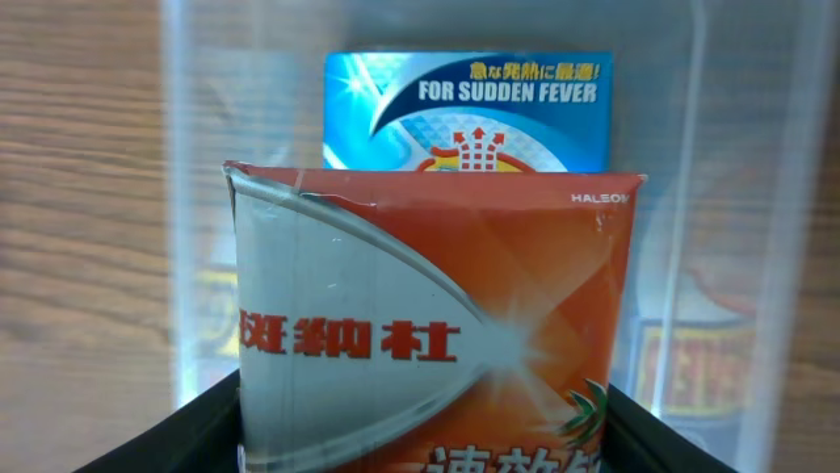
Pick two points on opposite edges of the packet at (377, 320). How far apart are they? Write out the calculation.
True size ≈ 5.8 cm
Edges: (241, 316), (615, 328)
Size in pixels = √((615 − 241)² + (328 − 316)²) = 374 px
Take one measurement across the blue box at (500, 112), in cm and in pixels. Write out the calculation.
True size ≈ 10.3 cm
Edges: (324, 112), (609, 112)
Size in pixels = 609 − 324 = 285 px
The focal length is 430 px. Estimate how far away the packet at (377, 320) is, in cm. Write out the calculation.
Depth = focal length × true size / size in pixels = 430 × 5.8 / 374 = 6.7 cm
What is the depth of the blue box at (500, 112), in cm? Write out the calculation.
Depth = focal length × true size / size in pixels = 430 × 10.3 / 285 = 15.5 cm
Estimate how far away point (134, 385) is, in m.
0.214
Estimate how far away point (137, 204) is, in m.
0.201
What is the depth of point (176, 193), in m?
0.199
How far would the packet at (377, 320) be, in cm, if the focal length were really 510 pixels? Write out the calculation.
Depth = focal length × true size / size in pixels = 510 × 5.8 / 374 = 7.9 cm
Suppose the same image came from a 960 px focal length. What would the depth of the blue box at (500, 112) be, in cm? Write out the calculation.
Depth = focal length × true size / size in pixels = 960 × 10.3 / 285 = 34.7 cm
